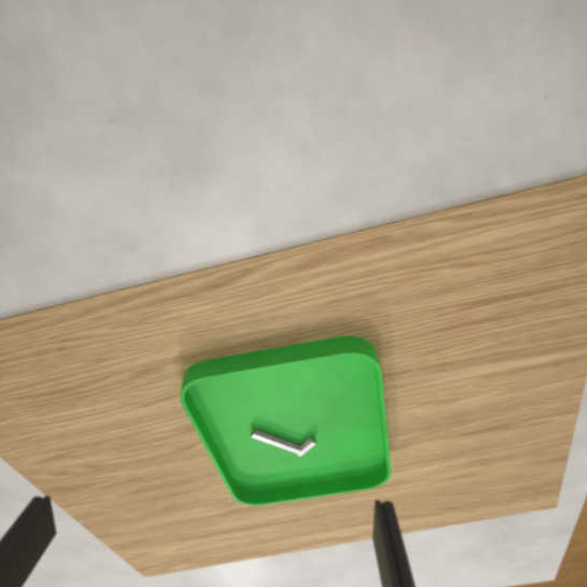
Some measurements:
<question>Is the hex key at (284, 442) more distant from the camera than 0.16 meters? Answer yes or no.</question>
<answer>Yes.</answer>
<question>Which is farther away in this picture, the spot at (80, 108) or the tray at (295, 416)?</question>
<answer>The tray at (295, 416).</answer>
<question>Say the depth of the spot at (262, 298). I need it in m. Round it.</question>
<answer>That's 0.28 meters.</answer>
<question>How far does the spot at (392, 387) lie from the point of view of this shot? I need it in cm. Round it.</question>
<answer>Depth: 34 centimeters.</answer>
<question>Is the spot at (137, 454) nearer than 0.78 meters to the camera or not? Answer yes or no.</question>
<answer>Yes.</answer>
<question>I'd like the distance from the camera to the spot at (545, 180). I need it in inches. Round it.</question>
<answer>Maybe 9 inches.</answer>
